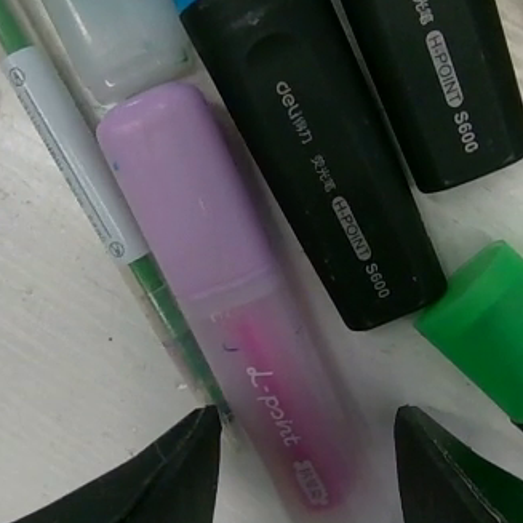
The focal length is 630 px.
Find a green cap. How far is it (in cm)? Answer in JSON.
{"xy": [503, 325], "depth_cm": 12.7}
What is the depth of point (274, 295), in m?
0.132
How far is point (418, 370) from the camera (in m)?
0.149
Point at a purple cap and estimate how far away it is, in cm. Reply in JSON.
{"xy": [162, 141], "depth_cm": 12.2}
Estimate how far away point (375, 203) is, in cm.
12.5
